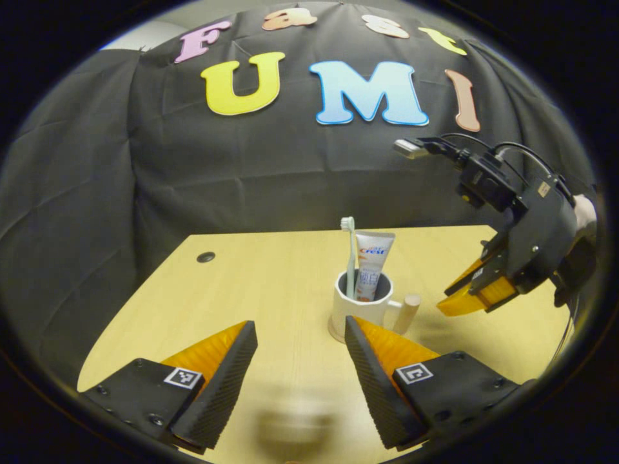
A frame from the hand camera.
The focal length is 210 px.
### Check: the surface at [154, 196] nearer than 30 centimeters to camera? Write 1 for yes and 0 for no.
0

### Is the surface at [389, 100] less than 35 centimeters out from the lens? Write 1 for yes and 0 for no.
0

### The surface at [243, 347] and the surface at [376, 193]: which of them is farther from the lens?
The surface at [376, 193].

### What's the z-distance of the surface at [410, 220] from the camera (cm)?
Approx. 77.1 centimeters.

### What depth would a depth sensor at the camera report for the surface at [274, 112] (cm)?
Approx. 63.2 centimeters.

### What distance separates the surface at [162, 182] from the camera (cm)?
Approx. 73.9 centimeters.

